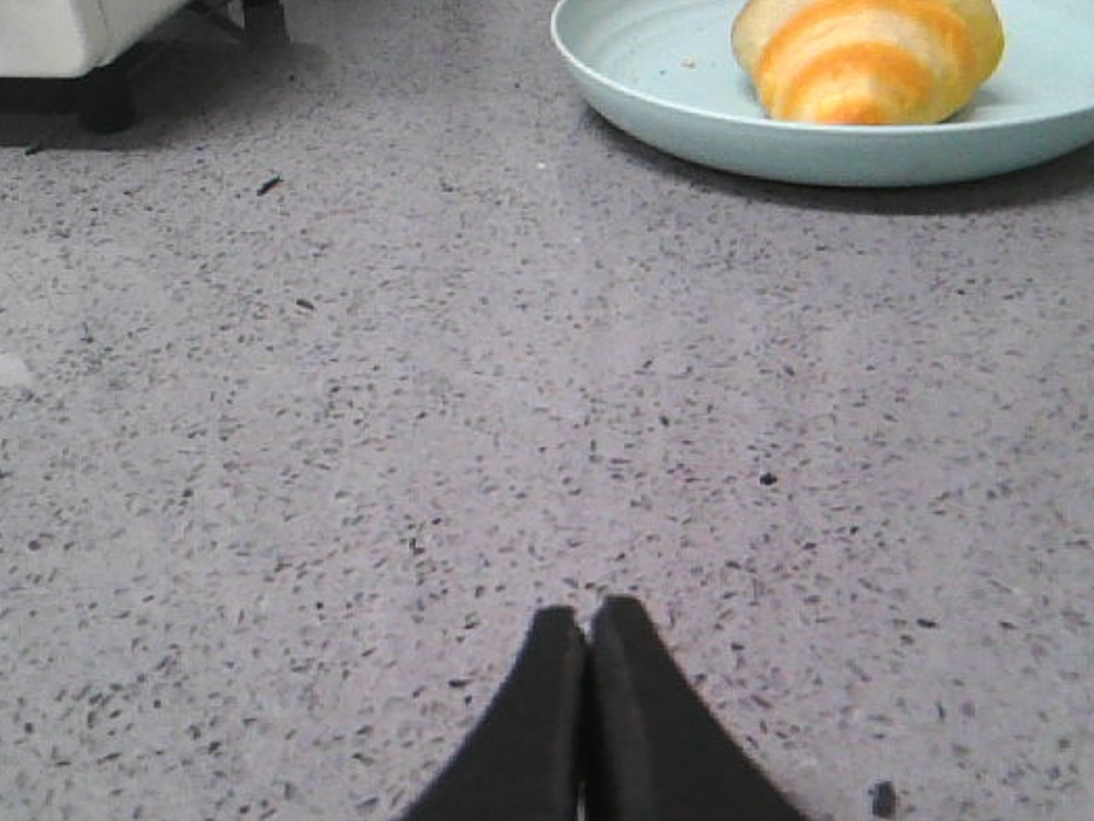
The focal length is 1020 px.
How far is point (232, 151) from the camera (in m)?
0.34
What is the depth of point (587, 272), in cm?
27.2
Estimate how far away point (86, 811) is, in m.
0.15
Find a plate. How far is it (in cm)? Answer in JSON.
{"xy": [639, 30], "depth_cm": 40.0}
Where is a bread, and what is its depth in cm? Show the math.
Pixel: (875, 30)
Edges: (731, 30), (1001, 30)
Size in pixels = 1001 − 731 = 270 px
Actual size ≈ 8.4 cm
Distance = focal length × actual size / size in pixels = 1020 × 8.4 / 270 = 31.7 cm
